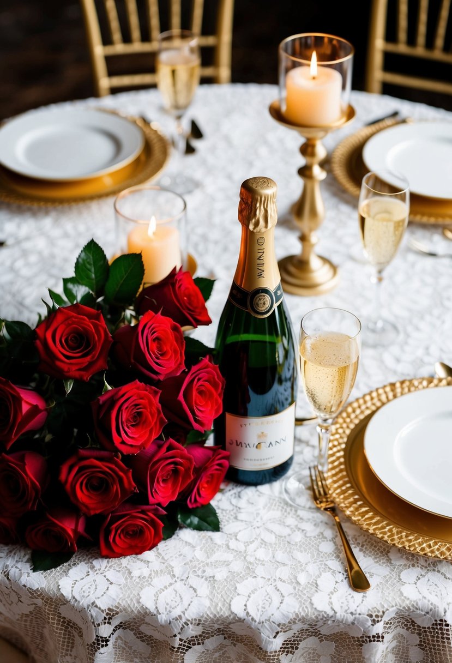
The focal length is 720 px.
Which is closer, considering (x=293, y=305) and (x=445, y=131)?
(x=293, y=305)

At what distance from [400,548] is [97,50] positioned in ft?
6.06

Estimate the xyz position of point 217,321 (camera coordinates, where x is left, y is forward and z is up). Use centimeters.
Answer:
(1, 116, 2)

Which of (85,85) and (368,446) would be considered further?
(85,85)

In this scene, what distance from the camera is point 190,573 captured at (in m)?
0.82

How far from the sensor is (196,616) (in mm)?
780

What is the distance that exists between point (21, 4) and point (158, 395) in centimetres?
472

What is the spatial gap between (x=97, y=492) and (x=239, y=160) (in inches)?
37.3

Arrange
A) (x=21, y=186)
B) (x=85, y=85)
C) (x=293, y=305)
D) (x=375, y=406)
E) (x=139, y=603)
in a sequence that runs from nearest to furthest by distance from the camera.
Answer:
(x=139, y=603)
(x=375, y=406)
(x=293, y=305)
(x=21, y=186)
(x=85, y=85)

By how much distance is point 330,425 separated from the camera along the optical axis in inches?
35.5

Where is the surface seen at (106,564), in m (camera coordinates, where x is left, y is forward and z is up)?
(0.14, 0.82, -0.27)

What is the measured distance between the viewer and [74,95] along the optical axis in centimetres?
390

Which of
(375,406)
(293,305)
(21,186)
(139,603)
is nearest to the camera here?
(139,603)

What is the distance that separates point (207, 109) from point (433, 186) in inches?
24.1

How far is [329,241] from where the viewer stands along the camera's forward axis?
133 centimetres

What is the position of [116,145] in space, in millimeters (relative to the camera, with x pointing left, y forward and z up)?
(230, 1518, 391)

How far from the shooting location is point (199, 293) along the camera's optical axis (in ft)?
2.89

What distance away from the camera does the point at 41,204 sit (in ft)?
4.45

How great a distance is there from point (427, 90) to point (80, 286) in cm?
338

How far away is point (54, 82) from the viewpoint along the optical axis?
13.2 feet

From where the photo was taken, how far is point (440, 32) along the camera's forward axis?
7.14ft

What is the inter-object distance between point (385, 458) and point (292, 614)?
23cm

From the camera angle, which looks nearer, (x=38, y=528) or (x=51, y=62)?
(x=38, y=528)
